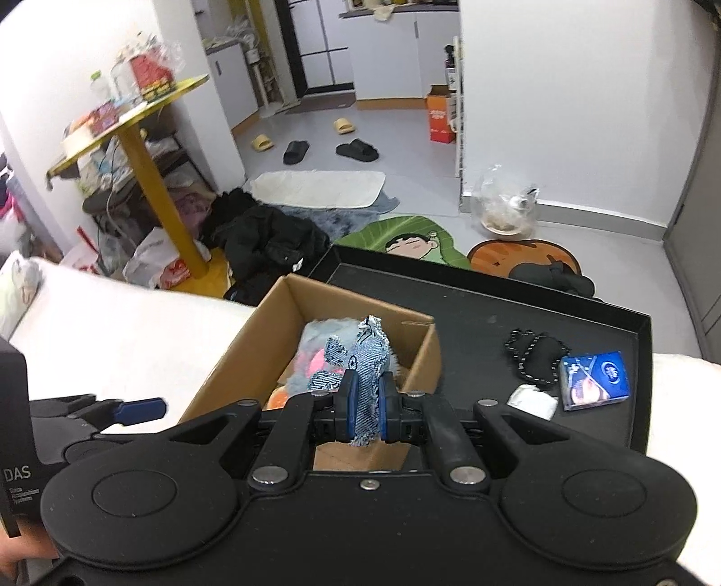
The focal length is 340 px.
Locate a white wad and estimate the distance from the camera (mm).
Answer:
(532, 401), 259 mm

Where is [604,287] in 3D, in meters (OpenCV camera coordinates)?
(0.773, -0.035, 0.921)

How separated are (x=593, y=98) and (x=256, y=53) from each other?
8.001 ft

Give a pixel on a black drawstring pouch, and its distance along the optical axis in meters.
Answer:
(536, 356), 0.304 meters

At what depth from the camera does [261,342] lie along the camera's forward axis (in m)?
0.30

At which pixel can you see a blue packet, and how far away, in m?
[595, 379], 0.268 m

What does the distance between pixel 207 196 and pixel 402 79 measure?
144.2 centimetres

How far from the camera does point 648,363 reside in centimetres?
25.7

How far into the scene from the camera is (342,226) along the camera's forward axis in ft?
4.03

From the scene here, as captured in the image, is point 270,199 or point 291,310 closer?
point 291,310

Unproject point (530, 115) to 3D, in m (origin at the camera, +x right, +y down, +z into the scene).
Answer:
(0.505, -0.579, 0.866)

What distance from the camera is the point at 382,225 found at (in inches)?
47.69

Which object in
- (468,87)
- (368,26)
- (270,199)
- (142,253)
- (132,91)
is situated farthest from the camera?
(368,26)

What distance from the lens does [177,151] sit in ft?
3.65

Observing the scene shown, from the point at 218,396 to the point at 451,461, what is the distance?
0.825 feet

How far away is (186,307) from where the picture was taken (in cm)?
43.9

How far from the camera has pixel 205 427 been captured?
7.6 centimetres

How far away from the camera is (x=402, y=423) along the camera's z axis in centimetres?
9.4

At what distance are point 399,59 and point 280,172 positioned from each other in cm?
109.9

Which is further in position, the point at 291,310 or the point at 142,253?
the point at 142,253
